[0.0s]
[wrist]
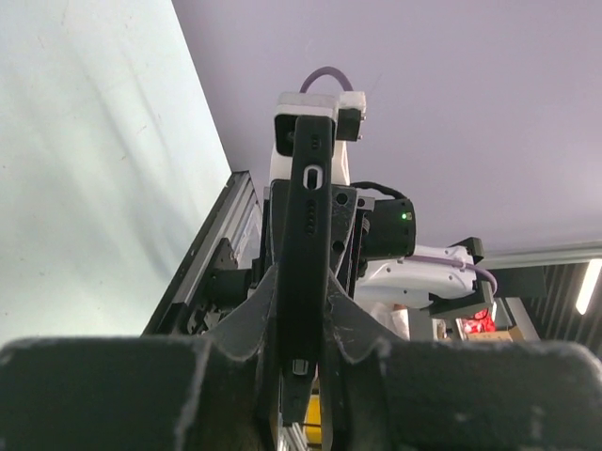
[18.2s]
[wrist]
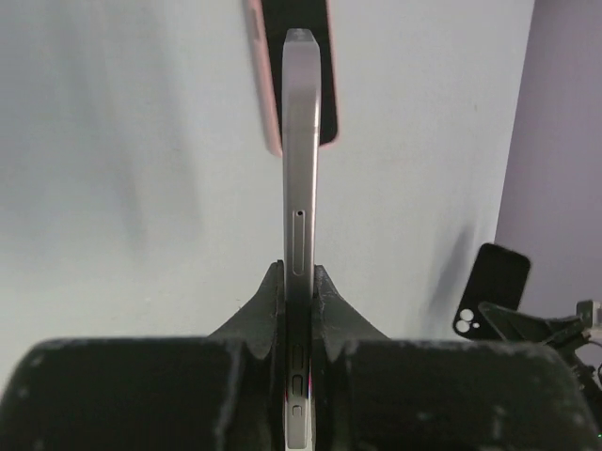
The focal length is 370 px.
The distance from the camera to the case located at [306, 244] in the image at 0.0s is 4.0 inches.
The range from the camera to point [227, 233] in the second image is 11.2 inches.
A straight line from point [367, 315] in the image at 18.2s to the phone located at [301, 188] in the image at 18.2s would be 15.0 inches long.
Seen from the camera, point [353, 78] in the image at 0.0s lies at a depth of 26.1 inches.
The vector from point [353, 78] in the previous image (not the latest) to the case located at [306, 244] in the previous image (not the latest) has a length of 24.9 inches.
